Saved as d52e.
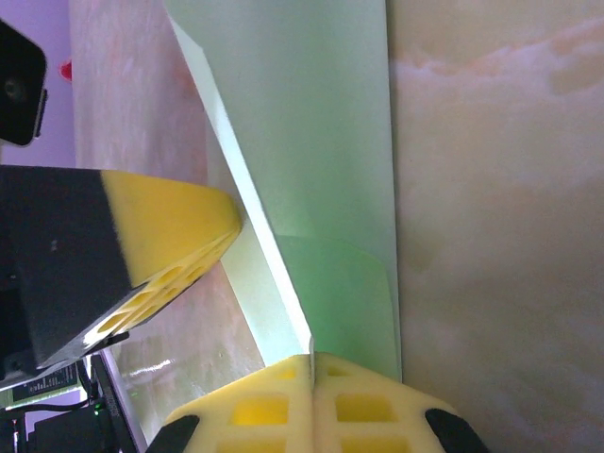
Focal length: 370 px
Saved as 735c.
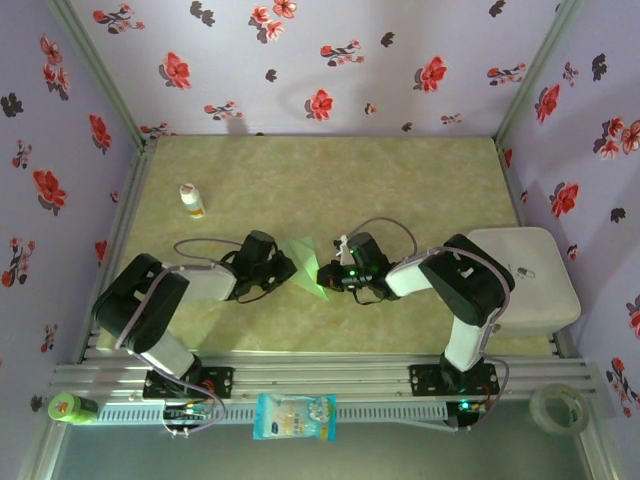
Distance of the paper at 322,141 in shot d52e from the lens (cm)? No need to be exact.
It's about 9cm away.

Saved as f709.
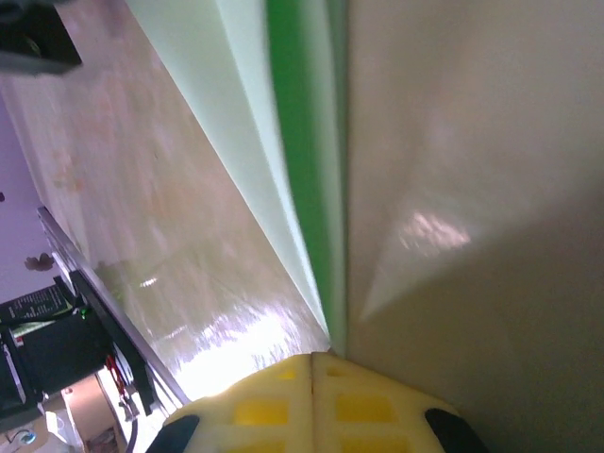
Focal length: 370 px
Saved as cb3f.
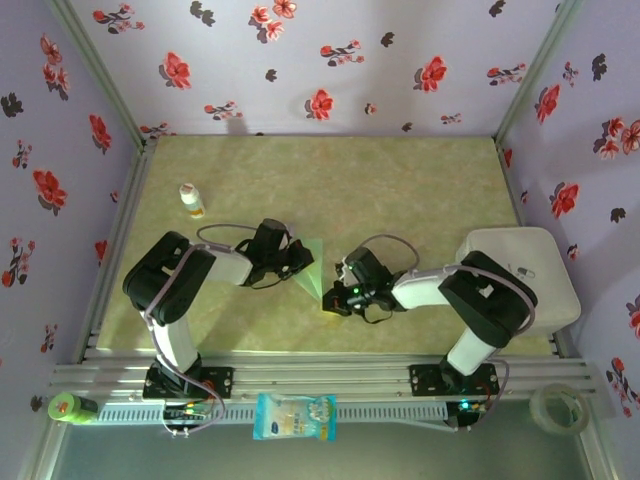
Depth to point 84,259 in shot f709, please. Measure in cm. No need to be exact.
Somewhere near 35cm.

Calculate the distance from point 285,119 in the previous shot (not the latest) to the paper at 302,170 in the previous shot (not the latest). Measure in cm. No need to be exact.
roughly 1cm

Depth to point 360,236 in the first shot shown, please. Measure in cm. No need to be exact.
Roughly 9cm.

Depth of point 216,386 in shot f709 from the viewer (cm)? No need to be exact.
Looks like 17cm.

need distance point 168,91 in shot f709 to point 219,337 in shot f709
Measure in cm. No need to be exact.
Best guess: 9cm.

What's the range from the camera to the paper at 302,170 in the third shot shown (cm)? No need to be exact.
7cm from the camera.

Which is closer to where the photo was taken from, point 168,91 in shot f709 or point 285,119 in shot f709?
It looks like point 285,119 in shot f709 is nearer.

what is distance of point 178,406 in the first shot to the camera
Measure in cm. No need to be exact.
The camera is 21cm from point 178,406 in the first shot.

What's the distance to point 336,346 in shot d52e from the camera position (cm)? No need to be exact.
10cm, roughly.

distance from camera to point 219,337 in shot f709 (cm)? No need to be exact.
It's roughly 14cm from the lens.

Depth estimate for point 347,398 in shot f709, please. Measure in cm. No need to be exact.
That's 7cm.

